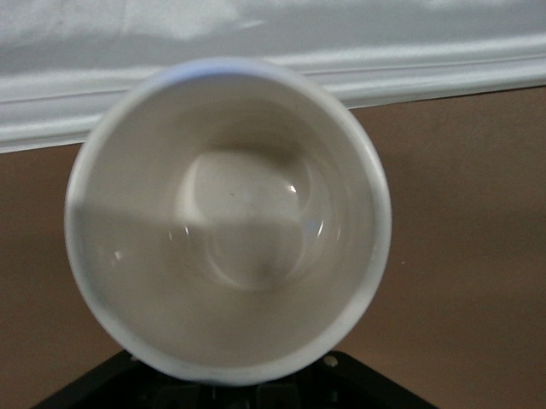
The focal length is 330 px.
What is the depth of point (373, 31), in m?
0.209
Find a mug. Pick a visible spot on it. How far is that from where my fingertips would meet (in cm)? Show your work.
Where the fingertips would meet: pixel (253, 325), depth ≈ 16.4 cm
Mug: pixel (231, 221), depth ≈ 18.2 cm
Ahead = object depth - fingertip depth = 18.2 - 16.4 = 1.8 cm
Right of the fingertips ≈ -1.3 cm
Down from the fingertips ≈ -5.1 cm
Straight-line distance = √(ahead² + right² + down²) = √(1.8² + (-1.3)² + (-5.1)²) = 5.6 cm
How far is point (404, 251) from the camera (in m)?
0.223
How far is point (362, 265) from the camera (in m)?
0.102
